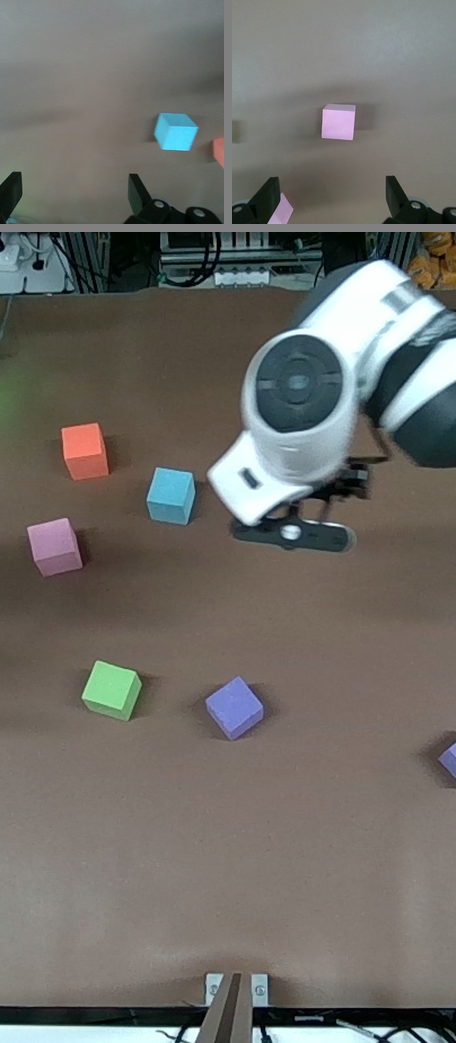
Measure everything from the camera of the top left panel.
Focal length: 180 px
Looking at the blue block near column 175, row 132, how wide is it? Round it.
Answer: 9 cm
